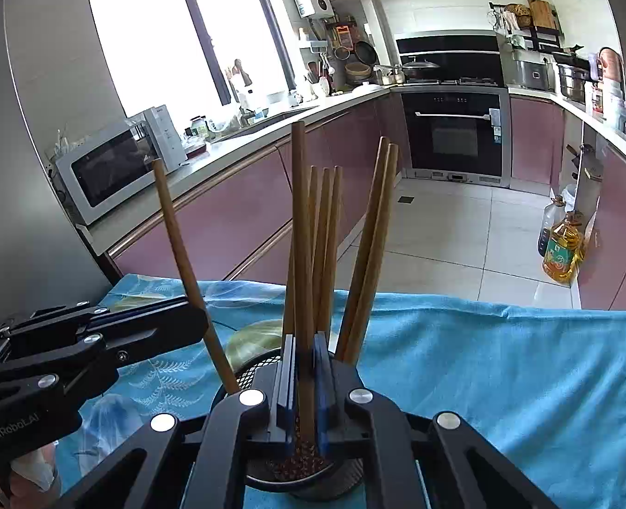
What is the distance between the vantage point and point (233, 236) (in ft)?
3.070

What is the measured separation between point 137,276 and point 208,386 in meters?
0.361

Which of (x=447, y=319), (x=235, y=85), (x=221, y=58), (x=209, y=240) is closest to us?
(x=447, y=319)

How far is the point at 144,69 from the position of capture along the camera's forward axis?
1.069 metres

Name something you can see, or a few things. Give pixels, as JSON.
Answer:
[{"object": "black mesh cup", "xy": [251, 368]}]

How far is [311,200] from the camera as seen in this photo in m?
0.147

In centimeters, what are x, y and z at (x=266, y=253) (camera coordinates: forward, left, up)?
(106.9, 17.5, 0.3)

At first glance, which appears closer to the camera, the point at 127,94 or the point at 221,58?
the point at 127,94

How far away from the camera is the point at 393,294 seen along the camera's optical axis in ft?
0.981

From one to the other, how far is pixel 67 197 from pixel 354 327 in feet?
3.152

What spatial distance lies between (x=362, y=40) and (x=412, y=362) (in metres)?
2.834

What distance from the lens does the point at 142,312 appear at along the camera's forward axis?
0.316 feet

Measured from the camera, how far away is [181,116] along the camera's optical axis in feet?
4.411

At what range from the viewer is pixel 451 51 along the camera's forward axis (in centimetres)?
167.2

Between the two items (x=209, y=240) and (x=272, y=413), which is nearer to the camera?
(x=272, y=413)

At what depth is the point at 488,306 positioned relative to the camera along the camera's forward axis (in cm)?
25.0

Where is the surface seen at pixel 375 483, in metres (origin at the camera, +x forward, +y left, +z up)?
(0.045, -0.014, -0.049)

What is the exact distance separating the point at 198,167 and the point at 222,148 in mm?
225
